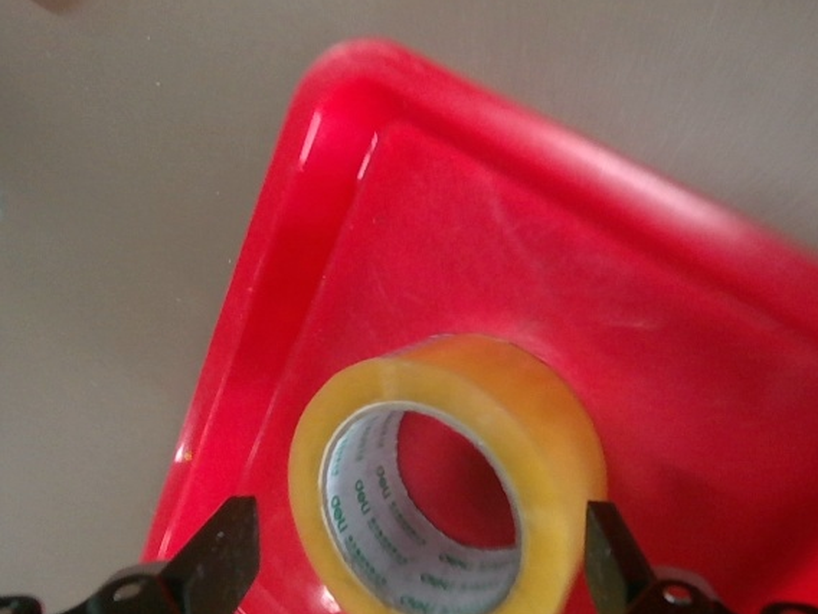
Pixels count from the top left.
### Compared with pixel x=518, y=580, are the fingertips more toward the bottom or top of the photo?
top

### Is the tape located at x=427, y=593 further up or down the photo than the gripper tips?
down

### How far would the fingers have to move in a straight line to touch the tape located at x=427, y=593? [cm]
6.4 cm

